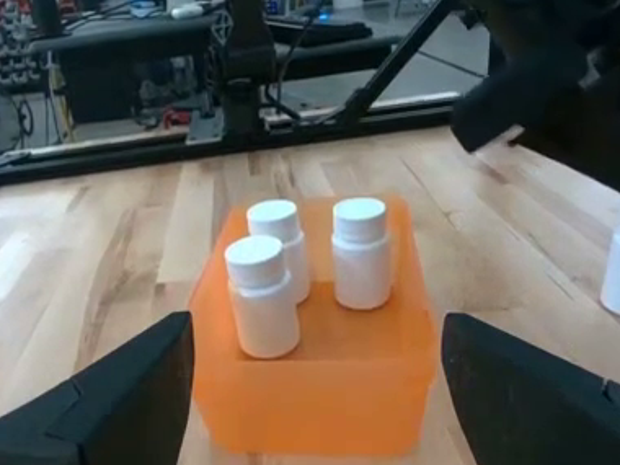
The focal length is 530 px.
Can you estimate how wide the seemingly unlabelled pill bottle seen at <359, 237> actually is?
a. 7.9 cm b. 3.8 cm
b
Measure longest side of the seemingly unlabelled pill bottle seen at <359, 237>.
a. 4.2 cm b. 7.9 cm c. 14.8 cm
b
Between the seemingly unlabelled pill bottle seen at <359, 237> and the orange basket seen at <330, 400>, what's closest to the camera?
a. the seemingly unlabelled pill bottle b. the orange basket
b
